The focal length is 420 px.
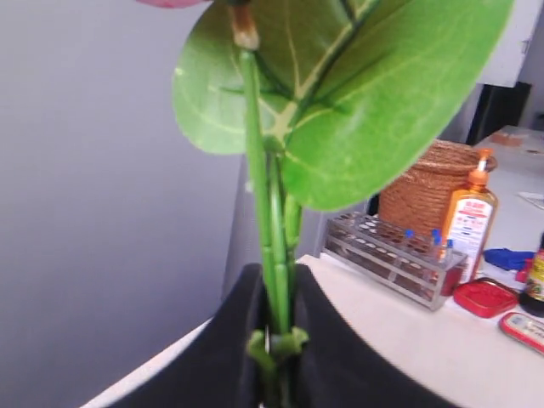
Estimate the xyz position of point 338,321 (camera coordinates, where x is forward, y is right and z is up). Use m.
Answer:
(0.086, 0.014, -0.028)

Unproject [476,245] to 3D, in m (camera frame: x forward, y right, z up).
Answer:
(0.861, 0.420, -0.120)

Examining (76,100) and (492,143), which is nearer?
(76,100)

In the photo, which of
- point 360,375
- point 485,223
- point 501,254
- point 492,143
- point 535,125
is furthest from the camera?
point 535,125

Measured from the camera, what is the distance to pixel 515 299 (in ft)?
2.779

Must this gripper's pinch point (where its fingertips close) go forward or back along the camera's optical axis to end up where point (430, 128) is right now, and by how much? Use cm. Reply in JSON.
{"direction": "back", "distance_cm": 2.1}

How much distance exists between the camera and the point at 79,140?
742 millimetres

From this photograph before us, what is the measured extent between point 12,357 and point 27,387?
79 millimetres

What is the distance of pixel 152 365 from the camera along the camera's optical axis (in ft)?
1.965

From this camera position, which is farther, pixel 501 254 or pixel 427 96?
pixel 501 254

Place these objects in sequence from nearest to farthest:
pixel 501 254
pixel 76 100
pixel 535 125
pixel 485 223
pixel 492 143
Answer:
pixel 76 100 → pixel 485 223 → pixel 501 254 → pixel 492 143 → pixel 535 125

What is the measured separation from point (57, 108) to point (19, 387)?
1.655 feet

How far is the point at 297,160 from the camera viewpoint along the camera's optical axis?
0.108 meters

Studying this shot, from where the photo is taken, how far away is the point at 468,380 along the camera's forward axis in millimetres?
641

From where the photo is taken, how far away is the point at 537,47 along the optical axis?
3.664 metres

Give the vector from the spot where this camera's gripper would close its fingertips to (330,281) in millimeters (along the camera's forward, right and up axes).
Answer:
(763, 124, -169)

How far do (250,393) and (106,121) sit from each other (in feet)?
2.579

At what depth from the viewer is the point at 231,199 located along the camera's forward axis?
1.164 meters

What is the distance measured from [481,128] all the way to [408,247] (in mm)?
3180

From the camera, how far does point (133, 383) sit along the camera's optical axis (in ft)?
1.851

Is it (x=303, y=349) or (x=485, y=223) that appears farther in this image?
(x=485, y=223)

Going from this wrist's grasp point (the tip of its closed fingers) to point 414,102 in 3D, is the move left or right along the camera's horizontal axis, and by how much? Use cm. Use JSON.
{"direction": "right", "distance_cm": 3.2}

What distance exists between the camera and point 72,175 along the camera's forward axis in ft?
2.459

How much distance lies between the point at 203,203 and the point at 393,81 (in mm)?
995

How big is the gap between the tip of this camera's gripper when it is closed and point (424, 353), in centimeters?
66.9

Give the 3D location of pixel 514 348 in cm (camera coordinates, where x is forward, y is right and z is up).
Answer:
(72.8, 42.0, -28.0)

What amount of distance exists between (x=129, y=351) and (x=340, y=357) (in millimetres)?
1035
